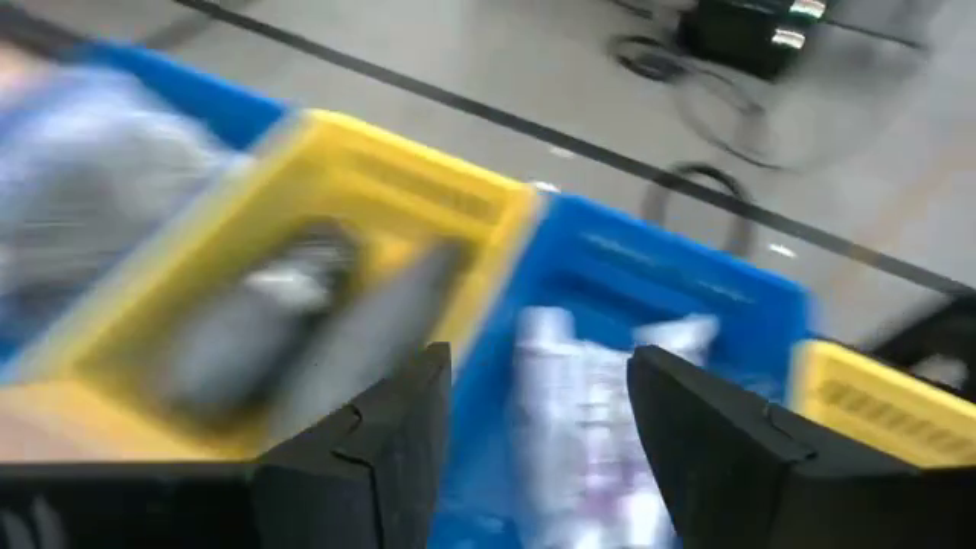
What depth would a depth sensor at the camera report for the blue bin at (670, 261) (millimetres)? 206
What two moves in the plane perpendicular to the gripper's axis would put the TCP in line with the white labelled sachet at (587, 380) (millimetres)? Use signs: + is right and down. 31, 59
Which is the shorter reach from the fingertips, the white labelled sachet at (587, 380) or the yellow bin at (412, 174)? white labelled sachet
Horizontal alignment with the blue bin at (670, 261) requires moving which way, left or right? right
